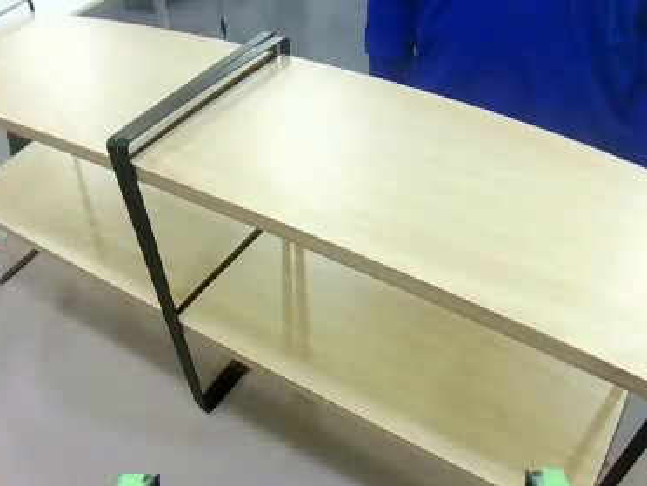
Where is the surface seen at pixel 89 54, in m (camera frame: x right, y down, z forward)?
(-0.267, -0.222, 0.677)

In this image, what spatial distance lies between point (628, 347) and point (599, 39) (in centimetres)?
48.4

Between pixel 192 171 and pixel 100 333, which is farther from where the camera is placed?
pixel 100 333

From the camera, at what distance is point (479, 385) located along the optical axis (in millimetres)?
542

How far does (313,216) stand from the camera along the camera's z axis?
417 millimetres

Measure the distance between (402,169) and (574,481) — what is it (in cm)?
28.5

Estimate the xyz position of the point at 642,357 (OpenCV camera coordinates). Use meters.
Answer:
(0.181, 0.061, 0.322)

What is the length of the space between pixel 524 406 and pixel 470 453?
73 millimetres

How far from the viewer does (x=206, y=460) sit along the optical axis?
0.702m

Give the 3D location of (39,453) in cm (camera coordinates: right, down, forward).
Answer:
(-36.1, 25.8, 71.0)

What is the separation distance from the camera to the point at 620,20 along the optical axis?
65.3 centimetres

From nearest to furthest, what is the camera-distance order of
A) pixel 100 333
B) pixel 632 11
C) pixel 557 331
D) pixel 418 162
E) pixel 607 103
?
pixel 557 331 < pixel 418 162 < pixel 632 11 < pixel 607 103 < pixel 100 333

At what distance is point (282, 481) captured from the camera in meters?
0.676

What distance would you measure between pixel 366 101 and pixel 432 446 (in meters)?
0.295

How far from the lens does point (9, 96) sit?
24.42 inches

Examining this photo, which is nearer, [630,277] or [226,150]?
[630,277]

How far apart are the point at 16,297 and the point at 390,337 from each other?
664 mm

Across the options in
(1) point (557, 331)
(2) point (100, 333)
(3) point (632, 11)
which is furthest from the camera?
(2) point (100, 333)

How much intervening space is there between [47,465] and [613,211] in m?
0.682

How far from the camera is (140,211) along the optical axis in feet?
1.703

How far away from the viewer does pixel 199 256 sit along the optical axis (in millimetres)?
694

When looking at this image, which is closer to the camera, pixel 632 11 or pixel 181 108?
pixel 181 108

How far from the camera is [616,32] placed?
663 mm
